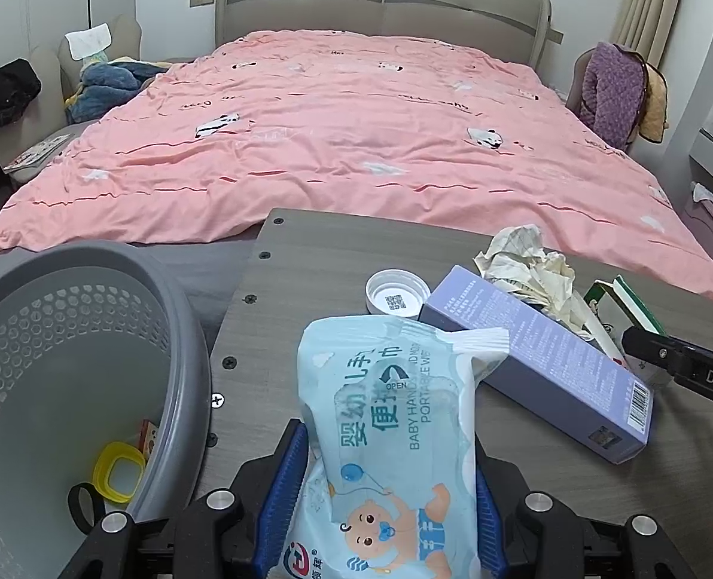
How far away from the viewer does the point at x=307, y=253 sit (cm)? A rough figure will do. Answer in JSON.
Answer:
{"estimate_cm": 26}
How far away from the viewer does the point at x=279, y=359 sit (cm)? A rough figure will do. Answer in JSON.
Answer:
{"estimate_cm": 20}
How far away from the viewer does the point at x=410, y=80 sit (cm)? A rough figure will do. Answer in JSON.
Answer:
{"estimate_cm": 105}
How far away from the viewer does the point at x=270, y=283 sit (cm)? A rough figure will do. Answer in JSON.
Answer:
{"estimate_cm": 24}
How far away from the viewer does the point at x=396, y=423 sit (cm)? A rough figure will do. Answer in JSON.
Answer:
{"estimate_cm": 9}
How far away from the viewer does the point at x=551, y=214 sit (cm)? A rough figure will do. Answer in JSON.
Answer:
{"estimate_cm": 51}
